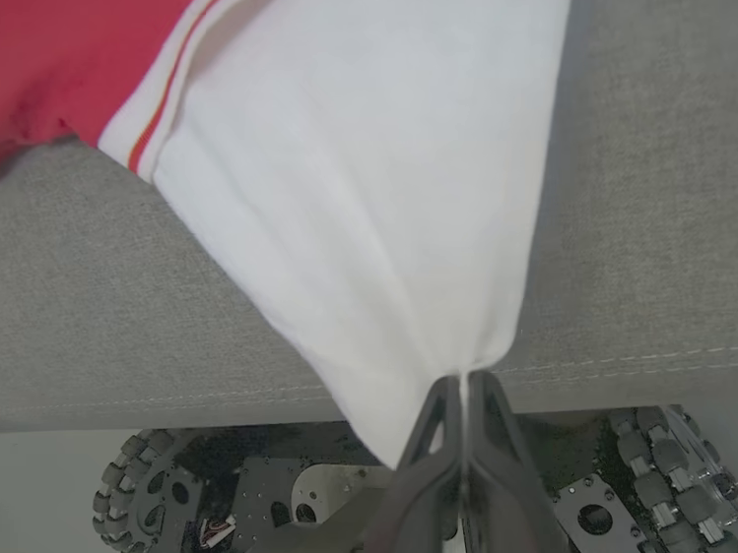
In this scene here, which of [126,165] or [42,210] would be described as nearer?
[126,165]

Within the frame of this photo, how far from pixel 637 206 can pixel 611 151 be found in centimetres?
1.6

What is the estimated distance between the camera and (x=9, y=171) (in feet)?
0.671

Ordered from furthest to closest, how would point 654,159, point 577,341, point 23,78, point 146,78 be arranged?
point 23,78, point 146,78, point 577,341, point 654,159

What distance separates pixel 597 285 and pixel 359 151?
7.5cm

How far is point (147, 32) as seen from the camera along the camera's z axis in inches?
6.15

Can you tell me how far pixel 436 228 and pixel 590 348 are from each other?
0.060m

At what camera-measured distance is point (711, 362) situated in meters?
0.119

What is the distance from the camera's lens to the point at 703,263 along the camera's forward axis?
0.116m

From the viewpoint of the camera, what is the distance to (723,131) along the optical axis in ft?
0.357

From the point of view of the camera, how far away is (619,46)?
0.116 m

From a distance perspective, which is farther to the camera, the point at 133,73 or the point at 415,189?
the point at 133,73

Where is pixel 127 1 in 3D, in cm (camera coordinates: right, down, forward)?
(-6.7, -7.7, 15.9)

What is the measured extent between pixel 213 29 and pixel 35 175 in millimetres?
99

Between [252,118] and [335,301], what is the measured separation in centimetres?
5.4

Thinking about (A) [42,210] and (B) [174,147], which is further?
(A) [42,210]

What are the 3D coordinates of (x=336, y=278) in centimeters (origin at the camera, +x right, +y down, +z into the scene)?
(-0.9, 0.1, 14.1)

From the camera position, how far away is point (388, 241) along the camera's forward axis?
132mm

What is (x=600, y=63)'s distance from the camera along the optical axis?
4.67 inches

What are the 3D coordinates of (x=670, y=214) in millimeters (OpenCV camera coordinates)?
(78, -17, 117)

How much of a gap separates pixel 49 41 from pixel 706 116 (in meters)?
0.192

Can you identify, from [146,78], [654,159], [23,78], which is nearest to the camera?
[654,159]

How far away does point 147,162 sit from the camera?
0.162m
